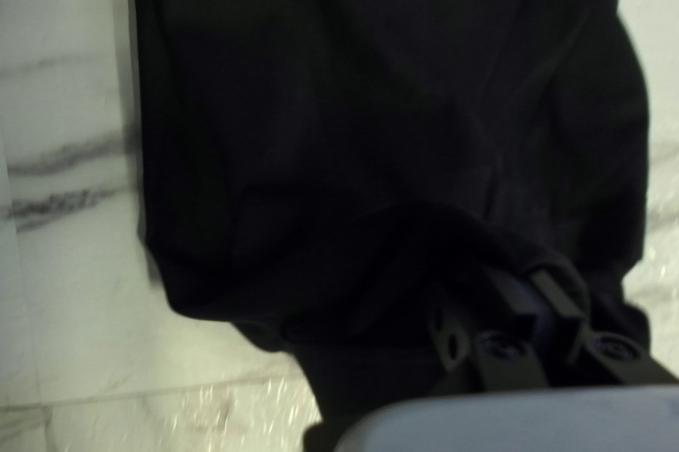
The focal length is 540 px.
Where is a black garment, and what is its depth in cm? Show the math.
Location: (376, 132)
Opposite edges: (144, 208), (644, 208)
Size in the image = 644 − 144 = 500 px
Real size ≈ 25.3 cm
Depth = focal length × real size ÷ size in the image = 540 × 25.3 ÷ 500 = 27.3 cm
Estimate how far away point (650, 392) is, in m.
0.078
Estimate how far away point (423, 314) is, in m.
0.166
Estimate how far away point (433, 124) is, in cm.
25.1
